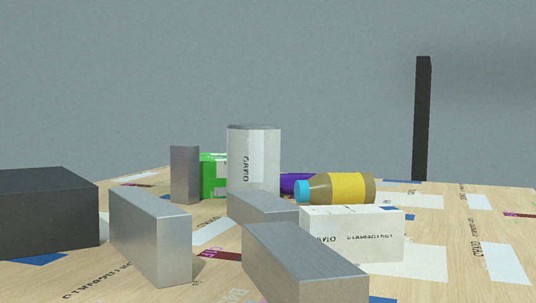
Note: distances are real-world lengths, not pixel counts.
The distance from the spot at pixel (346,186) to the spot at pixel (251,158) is 13.0 cm.
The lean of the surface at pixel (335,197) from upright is 13 deg.
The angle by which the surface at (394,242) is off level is 90 deg.
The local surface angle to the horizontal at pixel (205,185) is 90 deg.
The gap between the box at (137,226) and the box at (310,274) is 4.6 cm.
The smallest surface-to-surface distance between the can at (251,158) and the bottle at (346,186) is 2.3 cm.
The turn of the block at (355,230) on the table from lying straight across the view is 11 deg.
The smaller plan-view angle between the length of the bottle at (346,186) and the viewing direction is 78 deg.
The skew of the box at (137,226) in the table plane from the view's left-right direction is 58 deg.
